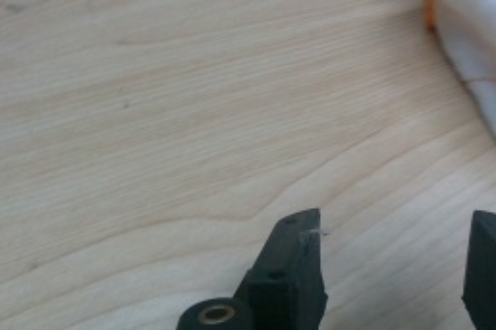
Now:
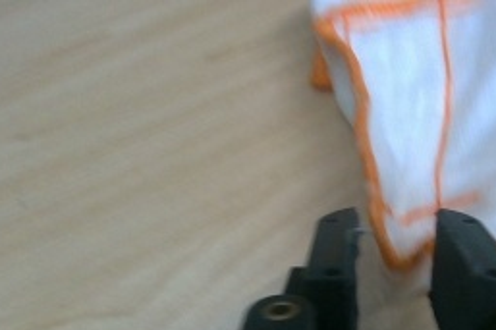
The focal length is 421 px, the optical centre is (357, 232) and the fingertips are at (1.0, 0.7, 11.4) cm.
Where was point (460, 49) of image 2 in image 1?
out of view
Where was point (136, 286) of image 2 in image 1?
[249, 193]
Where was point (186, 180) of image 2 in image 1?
[298, 100]
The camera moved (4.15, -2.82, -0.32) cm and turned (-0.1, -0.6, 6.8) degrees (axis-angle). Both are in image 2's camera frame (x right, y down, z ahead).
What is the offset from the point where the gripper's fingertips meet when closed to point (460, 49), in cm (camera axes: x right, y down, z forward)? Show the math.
Same point in image 1: out of view, so can't triangulate
Depth by eye: about 14.2 cm
Right of the camera = (x - centre x) * depth / focal length = (460 - 357) * 14.2 / 421 = 3.5 cm
Down from the camera = (y - centre y) * depth / focal length = (49 - 232) * 14.2 / 421 = -6.2 cm
Offset = (right, down, depth) - fingertips = (3.5, -6.2, 14.2) - (1.0, 0.7, 11.4) = (2.5, -6.9, 2.8) cm
Would the fingertips close on that exact spot? no
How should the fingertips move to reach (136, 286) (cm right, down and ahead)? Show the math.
Same point in image 1: (249, 193)
Lens distortion: small
With the camera's turn undone = (249, 193) rotated by (0.1, 0.6, -6.8) degrees = (250, 205)
Disparity in x = 250 - 136 = 114 px
Pixels from centre = 250 - 357 = -107 px
Depth = (focal length * move right - pixels from centre * move ahead) / disparity = (421 * 4.15 - (-107) * (-0.32)) / 114 = (1747.15 - 34.24) / 114 = 1712.91 / 114 = 15.0 cm
Right of the camera = (x - centre x) * depth / focal length = (136 - 357) * 15.0 / 421 = -7.9 cm
Down from the camera = (y - centre y) * depth / focal length = (286 - 232) * 15.0 / 421 = 1.9 cm
Offset = (right, down, depth) - fingertips = (-7.9, 1.9, 15.0) - (1.0, 0.7, 11.4) = (-8.9, 1.2, 3.6) cm
Would the fingertips close on that exact spot? no
